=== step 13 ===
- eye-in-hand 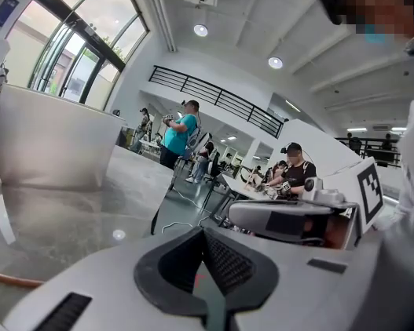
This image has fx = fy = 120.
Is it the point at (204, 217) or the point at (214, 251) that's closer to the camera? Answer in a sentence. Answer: Between the point at (204, 217) and the point at (214, 251), the lens is nearest to the point at (214, 251).
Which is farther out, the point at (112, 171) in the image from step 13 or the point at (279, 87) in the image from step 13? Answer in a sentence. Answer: Looking at the point at (112, 171) in the image from step 13 and the point at (279, 87) in the image from step 13, the one further back is the point at (279, 87) in the image from step 13.
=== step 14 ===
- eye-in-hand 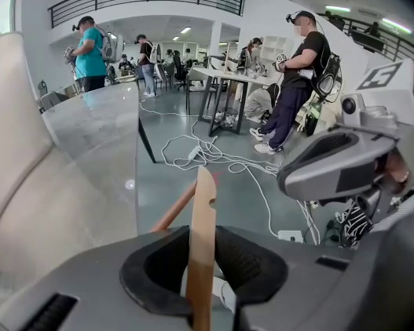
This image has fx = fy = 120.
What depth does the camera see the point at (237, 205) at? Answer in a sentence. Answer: The point at (237, 205) appears at a camera distance of 97 cm.
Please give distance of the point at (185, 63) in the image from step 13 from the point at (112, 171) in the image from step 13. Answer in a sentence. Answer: A string stretched from the point at (185, 63) in the image from step 13 to the point at (112, 171) in the image from step 13 would measure 598 cm.
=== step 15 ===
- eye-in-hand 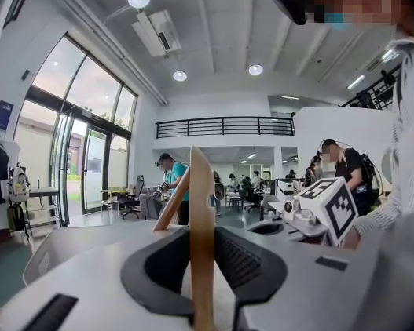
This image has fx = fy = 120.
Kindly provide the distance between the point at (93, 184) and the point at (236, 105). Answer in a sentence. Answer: The straight-line distance between the point at (93, 184) and the point at (236, 105) is 619 cm.
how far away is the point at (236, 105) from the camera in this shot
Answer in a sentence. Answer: The point at (236, 105) lies at roughly 502 cm from the camera.
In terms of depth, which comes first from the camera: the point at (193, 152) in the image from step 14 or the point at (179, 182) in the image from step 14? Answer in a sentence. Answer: Of the point at (193, 152) in the image from step 14 and the point at (179, 182) in the image from step 14, the one in front from the camera's view is the point at (179, 182) in the image from step 14.
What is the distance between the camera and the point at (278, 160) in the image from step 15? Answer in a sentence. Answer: The camera sees the point at (278, 160) in the image from step 15 at a depth of 457 cm.
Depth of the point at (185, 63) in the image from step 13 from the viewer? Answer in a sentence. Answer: Judging by eye, the point at (185, 63) in the image from step 13 is 424 cm from the camera.
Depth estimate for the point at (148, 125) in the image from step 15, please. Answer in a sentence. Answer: The estimated depth of the point at (148, 125) in the image from step 15 from the camera is 475 cm.
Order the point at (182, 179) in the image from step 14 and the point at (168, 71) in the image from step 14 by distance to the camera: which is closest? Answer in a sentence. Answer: From the camera's viewpoint, the closer of the point at (182, 179) in the image from step 14 and the point at (168, 71) in the image from step 14 is the point at (182, 179) in the image from step 14.
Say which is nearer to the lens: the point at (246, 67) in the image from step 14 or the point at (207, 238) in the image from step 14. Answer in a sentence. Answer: Of the two, the point at (246, 67) in the image from step 14 and the point at (207, 238) in the image from step 14, the one nearest the camera is the point at (207, 238) in the image from step 14.
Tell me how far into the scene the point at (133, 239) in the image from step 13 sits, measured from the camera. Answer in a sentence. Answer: Measured from the camera, the point at (133, 239) in the image from step 13 is 22 cm away.
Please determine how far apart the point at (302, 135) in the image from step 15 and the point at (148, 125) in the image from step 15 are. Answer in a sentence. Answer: Between the point at (302, 135) in the image from step 15 and the point at (148, 125) in the image from step 15, the distance is 635 cm.
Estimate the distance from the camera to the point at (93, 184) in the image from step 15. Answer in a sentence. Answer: The estimated depth of the point at (93, 184) in the image from step 15 from the camera is 252 cm.
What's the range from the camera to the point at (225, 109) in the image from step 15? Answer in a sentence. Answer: The depth at the point at (225, 109) in the image from step 15 is 507 cm.
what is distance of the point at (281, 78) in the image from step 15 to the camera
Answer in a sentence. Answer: The image puts the point at (281, 78) in the image from step 15 at a depth of 462 cm.
